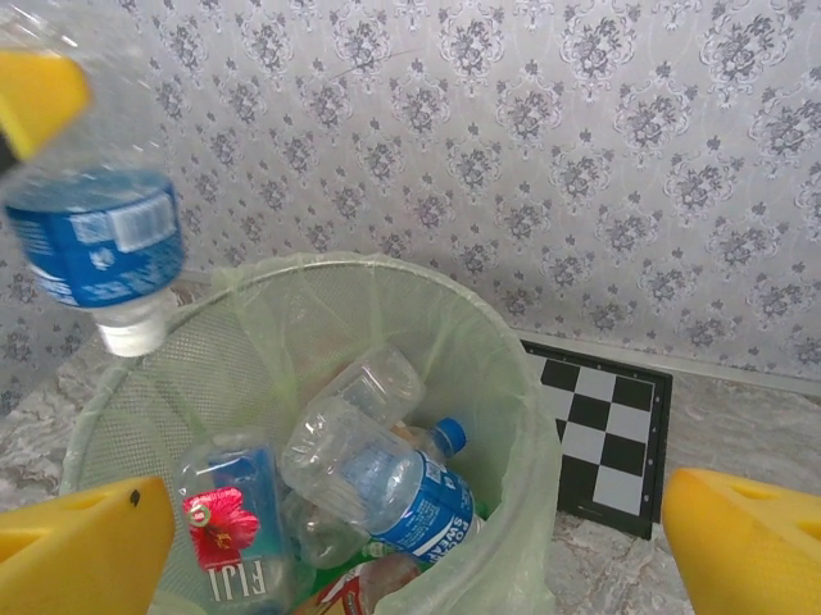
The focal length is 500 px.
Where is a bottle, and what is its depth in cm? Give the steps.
Location: (228, 487)
Edge pixels: (191, 535), (280, 518)
Apparent size = √((280 - 191)² + (535 - 518)²) = 91 px
True size ≈ 5.1 cm
Distance from the camera = focal length · true size / apparent size = 500 · 5.1 / 91 = 28.0 cm
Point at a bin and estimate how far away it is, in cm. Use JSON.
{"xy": [249, 352], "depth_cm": 39.0}
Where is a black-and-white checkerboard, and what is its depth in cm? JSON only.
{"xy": [611, 406], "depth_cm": 54.1}
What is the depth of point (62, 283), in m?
0.202
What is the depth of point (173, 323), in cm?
34.3
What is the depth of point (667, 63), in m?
0.437
